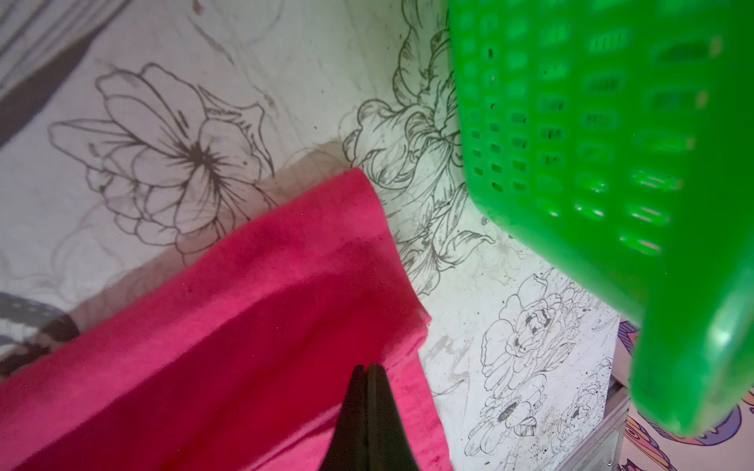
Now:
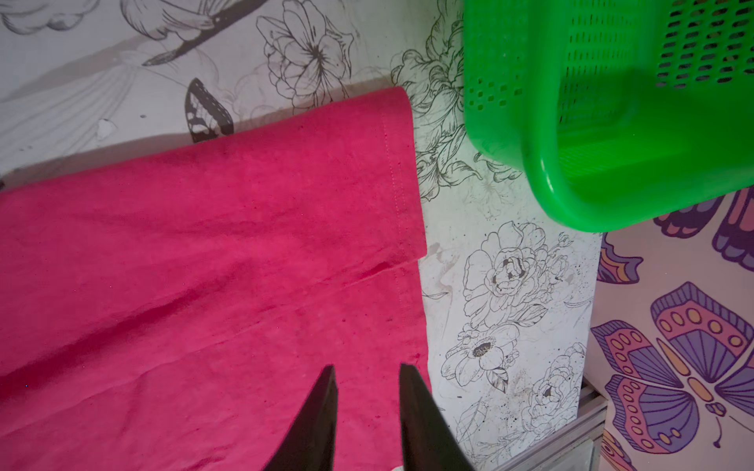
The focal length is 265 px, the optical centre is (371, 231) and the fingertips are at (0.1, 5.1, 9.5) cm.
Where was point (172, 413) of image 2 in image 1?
out of view
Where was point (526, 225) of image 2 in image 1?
[551, 270]
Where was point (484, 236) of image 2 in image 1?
[502, 304]
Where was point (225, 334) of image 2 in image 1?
out of view
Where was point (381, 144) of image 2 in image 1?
[340, 256]
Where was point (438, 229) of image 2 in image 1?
[444, 320]
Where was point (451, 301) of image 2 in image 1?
[469, 385]
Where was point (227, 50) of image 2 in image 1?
[8, 206]
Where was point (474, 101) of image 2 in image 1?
[472, 161]
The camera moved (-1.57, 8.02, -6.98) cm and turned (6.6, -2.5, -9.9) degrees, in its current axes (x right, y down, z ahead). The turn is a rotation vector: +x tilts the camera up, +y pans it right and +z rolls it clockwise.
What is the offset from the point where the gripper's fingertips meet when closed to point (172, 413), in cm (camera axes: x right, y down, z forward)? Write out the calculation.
In image 1: out of view, so can't triangulate
Depth ≈ 18.6 cm
Right of the camera ≈ -14.0 cm
Down from the camera ≈ 11.9 cm
From the fingertips = (right, down, depth) − fingertips = (-14.0, 11.9, 18.6) − (0.1, 5.1, 9.5) = (-14.1, 6.8, 9.1) cm
Would the fingertips close on that exact spot? no
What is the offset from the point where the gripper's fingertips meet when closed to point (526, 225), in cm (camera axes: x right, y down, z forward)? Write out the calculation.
In image 1: (551, 270)
Lens distortion: small
With the camera's turn undone = (551, 270) rotated by (-6.6, 2.5, 9.9) degrees = (562, 337)
Shift in y = 337 − 225 = 112 px
Pixels from centre = 337 − 231 = 106 px
Depth = (focal length × move down − pixels from centre × move ahead) ÷ shift = (265 × 8.02 − 106 × (-6.98)) ÷ 112 = (2125.3 − (-739.88)) ÷ 112 = 2865.18 ÷ 112 = 25.6 cm
Right of the camera = (x − centre x) × depth ÷ focal length = (526 − 371) × 25.6 ÷ 265 = 15.0 cm
Down from the camera = (y − centre y) × depth ÷ focal length = (225 − 231) × 25.6 ÷ 265 = -0.6 cm
From the fingertips = (right, down, depth) − fingertips = (15.0, -0.6, 25.6) − (0.1, 5.1, 9.5) = (14.9, -5.7, 16.1) cm
Would the fingertips close on that exact spot? no
